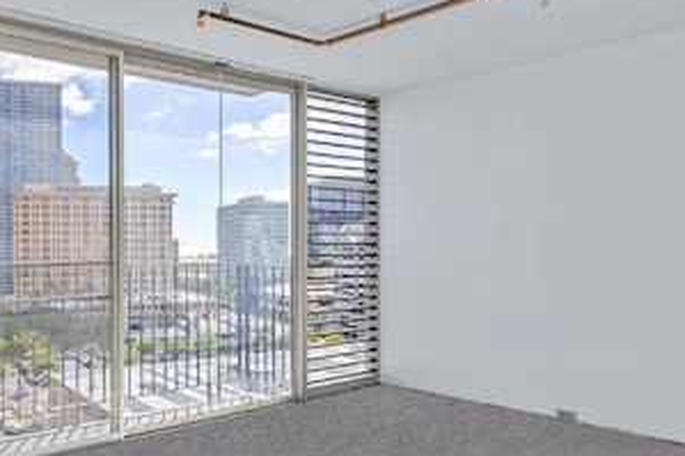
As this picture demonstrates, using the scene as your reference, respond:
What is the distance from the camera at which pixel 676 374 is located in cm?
414

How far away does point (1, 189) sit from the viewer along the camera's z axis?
317 cm

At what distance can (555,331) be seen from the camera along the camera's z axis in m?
4.58

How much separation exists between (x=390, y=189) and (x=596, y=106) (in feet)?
5.02

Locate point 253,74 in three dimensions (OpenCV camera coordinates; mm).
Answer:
(-628, -1033, 4465)

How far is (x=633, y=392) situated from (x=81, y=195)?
3.40m

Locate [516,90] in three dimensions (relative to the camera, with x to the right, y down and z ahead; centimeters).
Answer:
(108, -90, 475)

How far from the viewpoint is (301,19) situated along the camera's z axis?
3499 millimetres

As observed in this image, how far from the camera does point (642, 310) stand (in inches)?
168

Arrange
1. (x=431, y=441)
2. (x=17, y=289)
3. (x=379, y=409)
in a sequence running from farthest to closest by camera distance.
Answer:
(x=379, y=409) > (x=431, y=441) > (x=17, y=289)

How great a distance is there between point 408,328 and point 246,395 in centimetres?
140

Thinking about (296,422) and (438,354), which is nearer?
(296,422)

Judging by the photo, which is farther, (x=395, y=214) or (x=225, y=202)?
(x=395, y=214)

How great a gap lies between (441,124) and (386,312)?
4.89 feet

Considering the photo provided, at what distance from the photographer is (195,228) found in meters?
4.20

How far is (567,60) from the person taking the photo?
4538 millimetres

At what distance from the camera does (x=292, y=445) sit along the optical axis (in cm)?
364

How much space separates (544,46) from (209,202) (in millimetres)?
2215

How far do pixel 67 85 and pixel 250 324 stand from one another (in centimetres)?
215

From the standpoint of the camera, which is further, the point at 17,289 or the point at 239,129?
the point at 239,129

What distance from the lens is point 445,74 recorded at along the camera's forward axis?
4872 millimetres

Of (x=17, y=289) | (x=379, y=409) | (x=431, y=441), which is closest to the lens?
(x=17, y=289)

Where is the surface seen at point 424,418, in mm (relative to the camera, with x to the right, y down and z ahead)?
(483, 1217, 4362)
